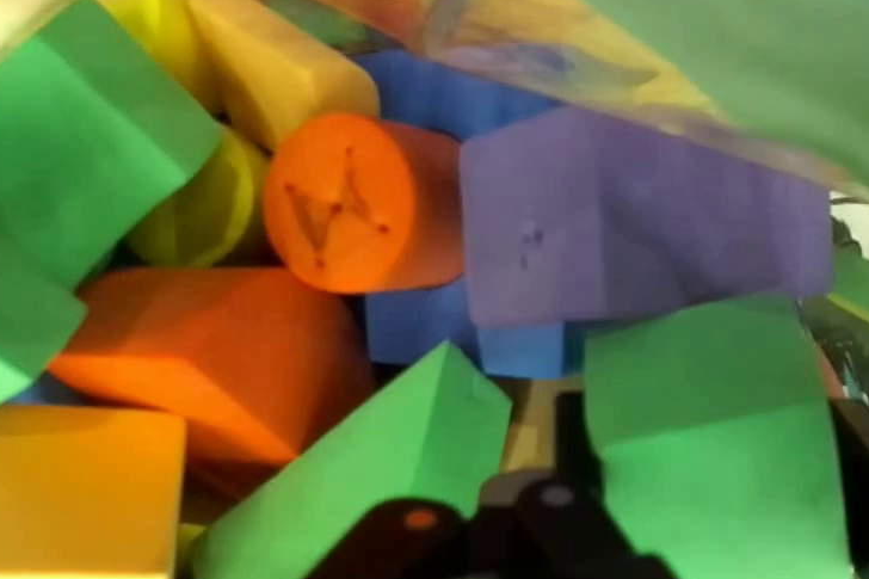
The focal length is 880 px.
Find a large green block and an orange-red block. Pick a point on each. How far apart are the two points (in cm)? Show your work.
Large green block: pixel (415, 445), depth ≈ 19.1 cm
Orange-red block: pixel (225, 347), depth ≈ 18.4 cm
Offset in the image plane ≈ 4.4 cm
Depth offset = 19.1 - 18.4 = 0.7 cm
Distance = √(offset in the image plane² + depth offset²) = √(4.4² + 0.7²) = 4.5 cm
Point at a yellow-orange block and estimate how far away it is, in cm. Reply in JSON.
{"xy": [44, 574], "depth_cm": 16.3}
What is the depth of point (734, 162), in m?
0.17
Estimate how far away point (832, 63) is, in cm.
9.7
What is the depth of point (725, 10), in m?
0.10
